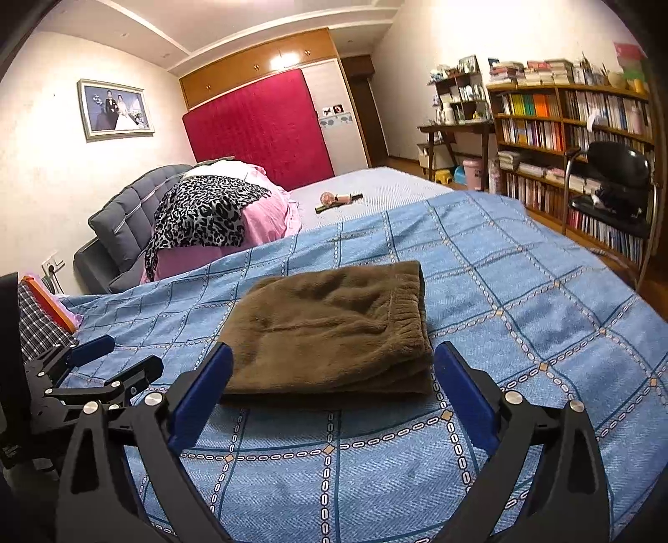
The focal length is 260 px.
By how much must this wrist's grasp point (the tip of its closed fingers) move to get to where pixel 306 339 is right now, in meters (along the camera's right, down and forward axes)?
(-0.029, 0.046, 0.184)

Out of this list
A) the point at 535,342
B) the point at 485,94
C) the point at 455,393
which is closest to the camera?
the point at 455,393

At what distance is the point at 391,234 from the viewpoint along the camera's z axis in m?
0.606

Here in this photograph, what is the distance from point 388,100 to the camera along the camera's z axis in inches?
172.82

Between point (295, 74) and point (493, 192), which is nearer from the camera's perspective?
point (493, 192)

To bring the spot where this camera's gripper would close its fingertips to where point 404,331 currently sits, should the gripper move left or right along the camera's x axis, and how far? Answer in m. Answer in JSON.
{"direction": "right", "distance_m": 0.083}

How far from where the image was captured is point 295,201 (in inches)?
85.82

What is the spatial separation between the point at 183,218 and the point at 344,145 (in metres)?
3.181

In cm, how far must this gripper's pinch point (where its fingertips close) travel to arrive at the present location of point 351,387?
16.0

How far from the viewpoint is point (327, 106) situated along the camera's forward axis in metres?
3.319

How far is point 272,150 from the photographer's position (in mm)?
3216

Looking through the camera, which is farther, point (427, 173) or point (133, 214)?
point (427, 173)

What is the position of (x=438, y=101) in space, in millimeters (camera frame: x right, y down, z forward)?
(1475, -2320, 2623)

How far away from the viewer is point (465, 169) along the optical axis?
250.0 centimetres

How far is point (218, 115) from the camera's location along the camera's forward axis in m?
2.918

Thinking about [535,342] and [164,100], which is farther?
[164,100]

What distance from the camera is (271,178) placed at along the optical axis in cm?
335.4

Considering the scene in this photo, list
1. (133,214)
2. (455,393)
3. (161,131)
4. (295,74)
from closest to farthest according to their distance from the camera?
(455,393)
(133,214)
(161,131)
(295,74)

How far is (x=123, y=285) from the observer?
3.738 ft

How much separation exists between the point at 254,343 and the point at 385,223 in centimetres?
47.0

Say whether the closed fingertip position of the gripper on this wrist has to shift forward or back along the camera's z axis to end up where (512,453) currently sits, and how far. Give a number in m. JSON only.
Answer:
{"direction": "back", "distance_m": 0.086}

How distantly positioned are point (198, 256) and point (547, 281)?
1248mm

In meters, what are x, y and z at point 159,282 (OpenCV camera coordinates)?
(-0.608, 0.029, 0.770)

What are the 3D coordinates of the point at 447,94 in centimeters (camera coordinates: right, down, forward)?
(158.2, -239.2, 250.0)

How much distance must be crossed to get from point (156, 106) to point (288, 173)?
2128 millimetres

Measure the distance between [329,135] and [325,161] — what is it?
1.722 ft

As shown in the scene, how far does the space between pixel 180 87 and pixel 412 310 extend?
4706 millimetres
